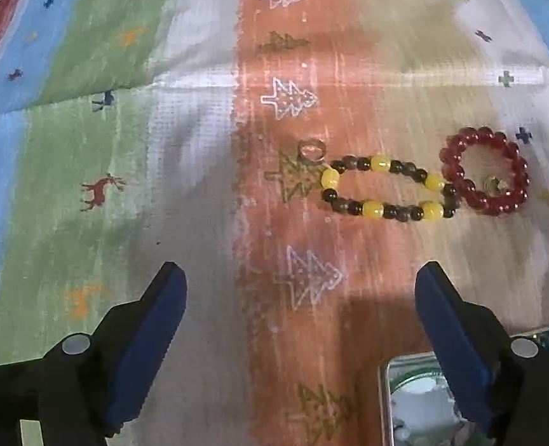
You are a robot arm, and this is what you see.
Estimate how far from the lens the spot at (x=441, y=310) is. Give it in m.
0.096m.
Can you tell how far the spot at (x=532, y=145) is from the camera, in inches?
10.3in.
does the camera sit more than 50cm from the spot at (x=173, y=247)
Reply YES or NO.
NO.
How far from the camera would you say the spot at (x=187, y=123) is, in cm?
27.3cm.
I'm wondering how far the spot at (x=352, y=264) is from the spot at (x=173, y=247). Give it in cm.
11.1cm.
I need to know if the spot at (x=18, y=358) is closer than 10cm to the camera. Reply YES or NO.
NO.
